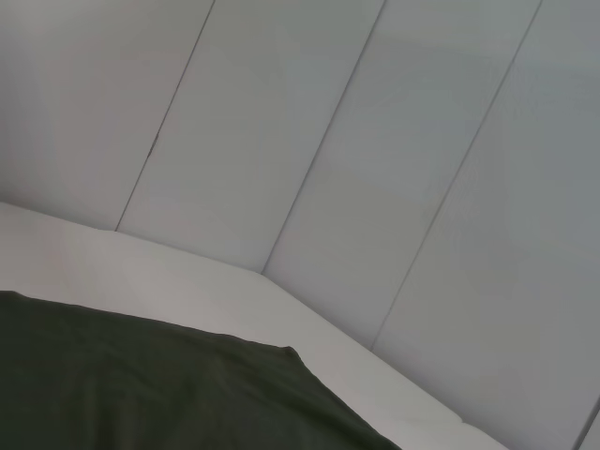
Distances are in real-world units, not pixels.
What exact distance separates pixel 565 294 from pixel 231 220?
0.665 metres

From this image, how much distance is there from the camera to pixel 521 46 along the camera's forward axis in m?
1.075

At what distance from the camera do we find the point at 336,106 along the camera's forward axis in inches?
51.90

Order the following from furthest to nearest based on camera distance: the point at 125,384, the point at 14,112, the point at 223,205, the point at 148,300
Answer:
1. the point at 223,205
2. the point at 14,112
3. the point at 148,300
4. the point at 125,384

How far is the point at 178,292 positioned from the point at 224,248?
383 millimetres

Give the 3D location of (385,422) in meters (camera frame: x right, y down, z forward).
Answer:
(0.118, 0.249, 0.738)

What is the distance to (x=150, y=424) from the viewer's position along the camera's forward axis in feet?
1.495

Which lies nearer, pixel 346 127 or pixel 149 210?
pixel 149 210

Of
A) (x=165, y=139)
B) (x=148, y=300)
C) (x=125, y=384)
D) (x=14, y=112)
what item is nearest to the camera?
(x=125, y=384)

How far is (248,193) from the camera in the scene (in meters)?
1.245

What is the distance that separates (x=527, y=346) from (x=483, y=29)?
615mm

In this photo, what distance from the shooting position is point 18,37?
862 mm

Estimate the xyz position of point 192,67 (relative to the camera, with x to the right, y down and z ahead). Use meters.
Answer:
(-0.187, -0.299, 1.059)

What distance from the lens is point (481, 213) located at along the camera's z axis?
105.1 centimetres

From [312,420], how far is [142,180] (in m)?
0.625

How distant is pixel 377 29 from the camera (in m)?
1.293

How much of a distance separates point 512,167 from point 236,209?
1.836 ft

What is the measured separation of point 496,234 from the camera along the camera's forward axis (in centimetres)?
102.2

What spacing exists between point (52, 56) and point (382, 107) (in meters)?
0.665

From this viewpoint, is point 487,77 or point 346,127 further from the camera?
point 346,127

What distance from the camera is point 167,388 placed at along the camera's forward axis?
52.8cm

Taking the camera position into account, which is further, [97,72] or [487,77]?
[487,77]

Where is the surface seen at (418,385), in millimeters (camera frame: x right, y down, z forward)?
(226, 285, 1044)
